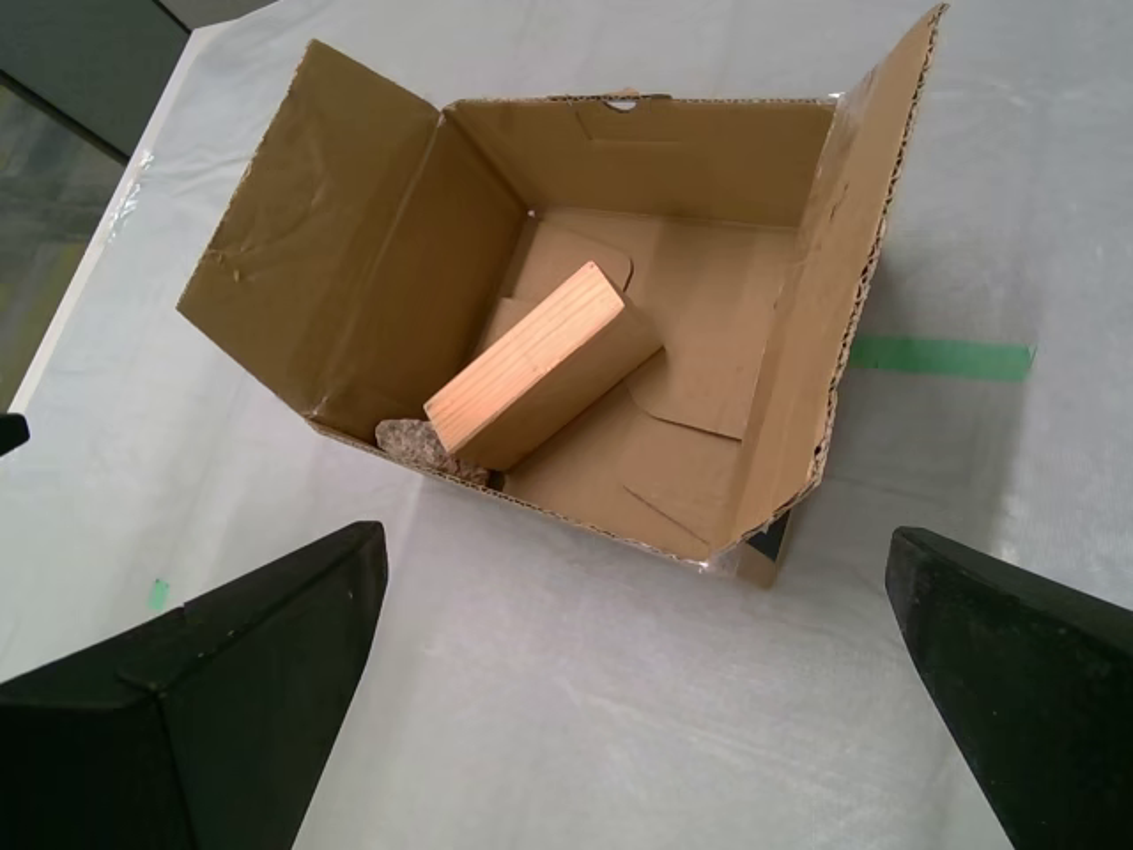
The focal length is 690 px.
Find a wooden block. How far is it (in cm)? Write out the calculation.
Pixel: (585, 337)
Edge pixels: (449, 452), (625, 303)
Size in pixels = sqrt((625 - 449)^2 + (452 - 303)^2) = 231 px
True size: about 12.1 cm
Distance from the camera = focal length * true size / size in pixels = 690 * 12.1 / 231 = 36.1 cm
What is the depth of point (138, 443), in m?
0.587
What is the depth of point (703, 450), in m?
0.365
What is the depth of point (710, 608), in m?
0.344
